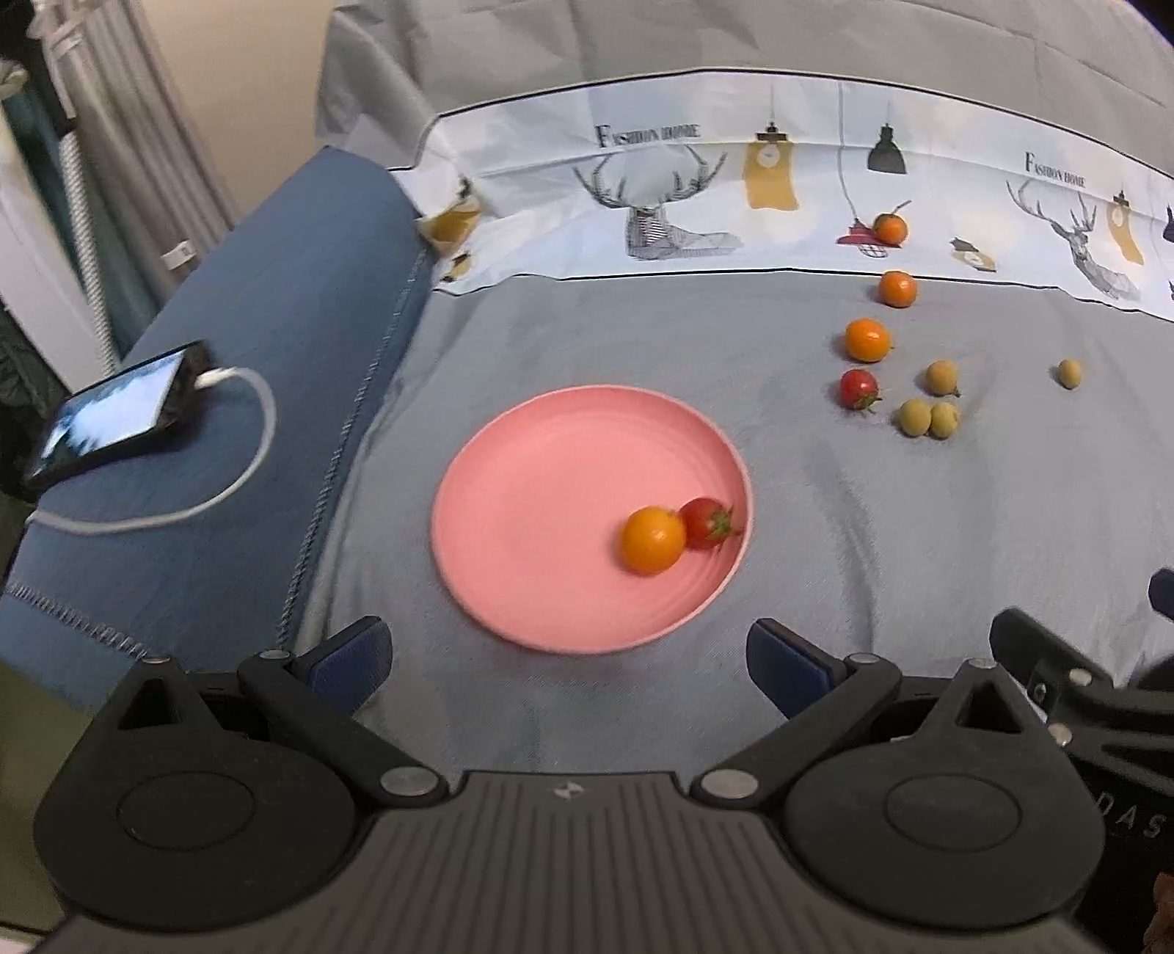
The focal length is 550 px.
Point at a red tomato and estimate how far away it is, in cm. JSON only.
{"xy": [706, 518], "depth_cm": 31.1}
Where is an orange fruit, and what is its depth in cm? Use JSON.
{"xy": [654, 531], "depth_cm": 30.4}
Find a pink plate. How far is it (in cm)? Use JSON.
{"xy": [536, 501], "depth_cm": 36.2}
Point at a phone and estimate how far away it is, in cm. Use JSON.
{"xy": [119, 415], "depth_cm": 23.9}
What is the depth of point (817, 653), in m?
0.107
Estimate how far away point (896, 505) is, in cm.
31.8
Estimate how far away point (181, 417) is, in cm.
23.8
